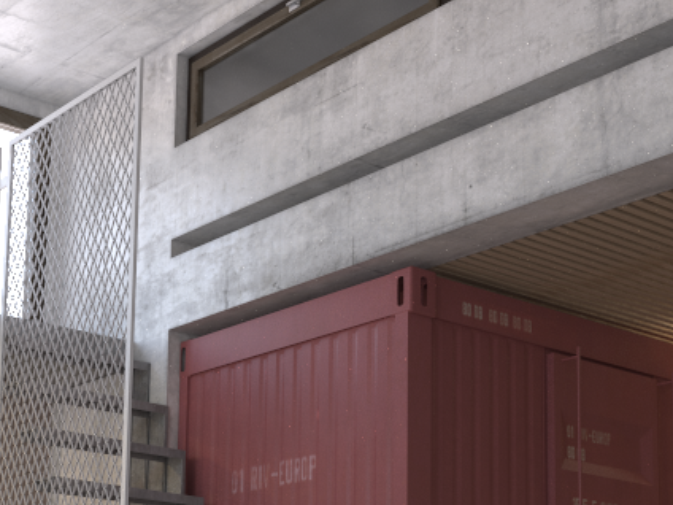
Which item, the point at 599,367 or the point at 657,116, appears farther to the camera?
the point at 599,367

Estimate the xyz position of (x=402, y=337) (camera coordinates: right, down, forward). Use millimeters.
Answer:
(319, 416, 6894)

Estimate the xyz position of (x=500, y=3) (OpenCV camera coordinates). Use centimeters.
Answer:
(73, -110, 677)

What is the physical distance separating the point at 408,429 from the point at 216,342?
5.58 feet

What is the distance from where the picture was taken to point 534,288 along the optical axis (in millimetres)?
7526

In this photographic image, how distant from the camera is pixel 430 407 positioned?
22.5ft

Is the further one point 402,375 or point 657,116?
point 402,375

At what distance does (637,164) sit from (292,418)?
2363mm

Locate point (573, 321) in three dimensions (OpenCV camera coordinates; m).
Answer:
(1.27, 0.39, 7.76)

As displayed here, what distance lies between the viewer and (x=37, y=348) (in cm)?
740

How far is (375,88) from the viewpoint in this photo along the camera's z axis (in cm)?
732

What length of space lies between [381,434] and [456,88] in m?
1.66

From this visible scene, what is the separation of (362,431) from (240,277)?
4.34 feet

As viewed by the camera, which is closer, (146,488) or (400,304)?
(400,304)

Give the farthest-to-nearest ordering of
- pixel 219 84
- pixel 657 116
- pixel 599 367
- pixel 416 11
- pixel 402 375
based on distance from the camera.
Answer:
pixel 219 84
pixel 599 367
pixel 416 11
pixel 402 375
pixel 657 116

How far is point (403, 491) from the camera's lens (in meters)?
6.64

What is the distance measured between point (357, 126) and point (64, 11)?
227 cm

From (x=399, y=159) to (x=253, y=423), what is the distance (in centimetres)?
161

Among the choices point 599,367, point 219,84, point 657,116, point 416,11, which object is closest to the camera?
point 657,116

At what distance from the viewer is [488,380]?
723 centimetres

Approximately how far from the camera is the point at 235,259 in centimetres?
791

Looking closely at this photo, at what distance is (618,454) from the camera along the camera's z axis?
7.79 m

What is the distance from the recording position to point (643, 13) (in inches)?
241
